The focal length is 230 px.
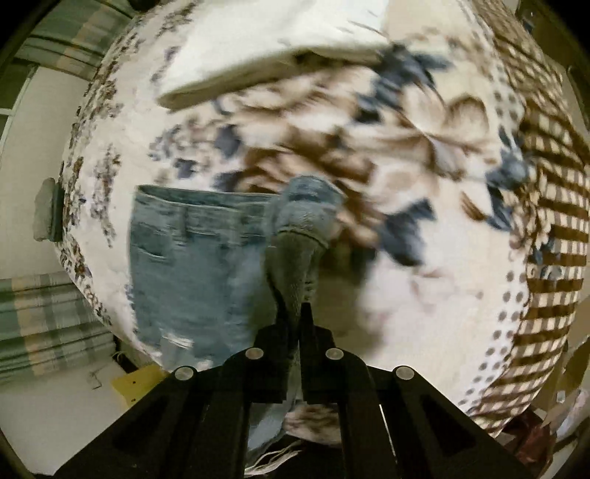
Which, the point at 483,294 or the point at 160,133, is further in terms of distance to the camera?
the point at 160,133

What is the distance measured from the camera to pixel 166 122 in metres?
0.267

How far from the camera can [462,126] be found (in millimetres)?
130

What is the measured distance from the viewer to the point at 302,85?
0.587 feet

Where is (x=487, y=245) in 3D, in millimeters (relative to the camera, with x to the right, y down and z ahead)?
(150, -3, 128)

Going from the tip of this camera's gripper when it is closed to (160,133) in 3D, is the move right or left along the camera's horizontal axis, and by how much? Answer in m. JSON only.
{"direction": "left", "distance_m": 0.207}

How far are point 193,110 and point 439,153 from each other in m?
0.294

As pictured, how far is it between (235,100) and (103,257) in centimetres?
45.3

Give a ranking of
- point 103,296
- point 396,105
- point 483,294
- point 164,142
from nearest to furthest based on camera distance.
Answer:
point 483,294
point 396,105
point 164,142
point 103,296

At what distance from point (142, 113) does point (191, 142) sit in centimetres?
20.1

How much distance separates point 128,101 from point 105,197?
0.226 m

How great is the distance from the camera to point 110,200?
353 mm

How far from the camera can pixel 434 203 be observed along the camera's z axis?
14.5 cm

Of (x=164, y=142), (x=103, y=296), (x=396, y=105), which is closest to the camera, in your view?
(x=396, y=105)

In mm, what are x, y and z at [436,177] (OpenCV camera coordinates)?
(110, -56, 143)

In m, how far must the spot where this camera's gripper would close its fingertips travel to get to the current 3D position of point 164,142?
0.307

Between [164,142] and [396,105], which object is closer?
[396,105]

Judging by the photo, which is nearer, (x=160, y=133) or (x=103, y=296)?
(x=160, y=133)

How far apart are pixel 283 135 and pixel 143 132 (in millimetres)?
291

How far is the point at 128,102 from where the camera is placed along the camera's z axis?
0.325m

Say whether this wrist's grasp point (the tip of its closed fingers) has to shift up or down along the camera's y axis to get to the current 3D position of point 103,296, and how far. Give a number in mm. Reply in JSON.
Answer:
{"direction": "down", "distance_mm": 81}

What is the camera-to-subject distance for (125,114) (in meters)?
0.326

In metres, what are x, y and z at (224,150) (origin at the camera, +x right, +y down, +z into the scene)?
(-0.075, -0.109, 0.222)

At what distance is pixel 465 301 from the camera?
5.10 inches

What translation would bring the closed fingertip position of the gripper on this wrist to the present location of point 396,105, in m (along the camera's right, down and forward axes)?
(0.086, -0.159, 0.020)

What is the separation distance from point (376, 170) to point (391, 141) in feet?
0.097

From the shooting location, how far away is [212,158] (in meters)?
0.229
